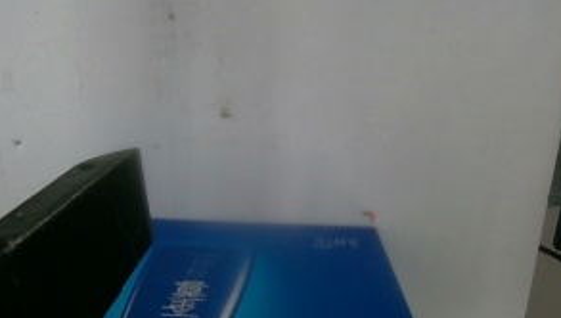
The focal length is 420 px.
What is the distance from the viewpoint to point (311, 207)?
0.327m

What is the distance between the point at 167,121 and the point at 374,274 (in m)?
0.181

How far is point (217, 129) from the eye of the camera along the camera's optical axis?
12.28 inches

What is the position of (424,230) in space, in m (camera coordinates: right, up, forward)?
(0.116, -0.058, 0.330)

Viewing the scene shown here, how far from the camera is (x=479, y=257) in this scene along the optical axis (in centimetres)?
33.5

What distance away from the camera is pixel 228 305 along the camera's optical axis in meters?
0.230

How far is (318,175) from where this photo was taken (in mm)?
319

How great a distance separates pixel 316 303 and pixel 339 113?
13.7 centimetres

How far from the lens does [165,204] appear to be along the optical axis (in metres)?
0.331

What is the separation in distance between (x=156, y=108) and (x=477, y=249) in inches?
10.94

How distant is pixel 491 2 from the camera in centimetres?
28.0

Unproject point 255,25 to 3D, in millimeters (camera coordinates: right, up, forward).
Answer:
(-17, 93, 290)

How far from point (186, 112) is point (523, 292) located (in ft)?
1.038

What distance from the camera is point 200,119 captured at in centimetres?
31.0

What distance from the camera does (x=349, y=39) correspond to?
29.0 cm

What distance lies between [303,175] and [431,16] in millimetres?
148

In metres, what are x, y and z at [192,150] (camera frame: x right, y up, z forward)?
(-0.065, 0.007, 0.317)

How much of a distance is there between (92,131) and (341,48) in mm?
192

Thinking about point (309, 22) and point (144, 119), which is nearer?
point (309, 22)

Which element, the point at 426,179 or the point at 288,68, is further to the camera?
the point at 426,179
